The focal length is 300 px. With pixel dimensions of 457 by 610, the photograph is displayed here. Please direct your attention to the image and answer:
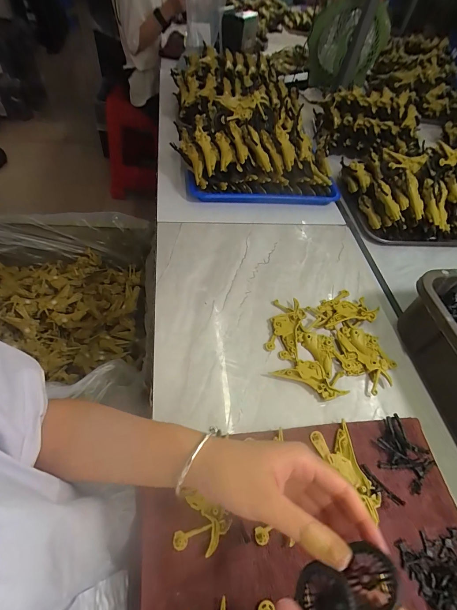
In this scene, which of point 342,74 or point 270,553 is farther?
point 342,74

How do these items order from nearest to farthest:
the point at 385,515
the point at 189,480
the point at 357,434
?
the point at 189,480, the point at 385,515, the point at 357,434

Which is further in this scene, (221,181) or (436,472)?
(221,181)

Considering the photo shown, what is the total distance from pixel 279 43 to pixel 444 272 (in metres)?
1.46

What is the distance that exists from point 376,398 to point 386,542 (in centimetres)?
15.8

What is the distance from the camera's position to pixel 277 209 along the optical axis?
2.050 ft

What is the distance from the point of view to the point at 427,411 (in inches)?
16.16

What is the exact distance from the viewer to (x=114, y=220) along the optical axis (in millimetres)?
695

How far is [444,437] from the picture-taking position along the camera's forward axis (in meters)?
0.39

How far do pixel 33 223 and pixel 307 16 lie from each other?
1622mm

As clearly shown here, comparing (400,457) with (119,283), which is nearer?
(400,457)

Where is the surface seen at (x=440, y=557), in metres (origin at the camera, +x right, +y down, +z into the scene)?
(0.215, 0.256, 0.303)

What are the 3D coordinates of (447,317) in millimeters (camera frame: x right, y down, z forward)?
(275, 16, 375)

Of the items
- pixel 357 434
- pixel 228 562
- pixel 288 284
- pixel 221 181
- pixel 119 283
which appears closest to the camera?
pixel 228 562

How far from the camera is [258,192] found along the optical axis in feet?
2.01

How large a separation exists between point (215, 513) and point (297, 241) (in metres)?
0.47

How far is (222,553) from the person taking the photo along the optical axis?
285 mm

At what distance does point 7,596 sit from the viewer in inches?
6.36

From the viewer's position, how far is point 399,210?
548 mm

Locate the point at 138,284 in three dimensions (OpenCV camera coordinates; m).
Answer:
(-0.224, -0.051, 0.744)

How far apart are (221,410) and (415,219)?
19.40 inches

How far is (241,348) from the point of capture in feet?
1.42

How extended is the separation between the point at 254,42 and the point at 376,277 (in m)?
1.06
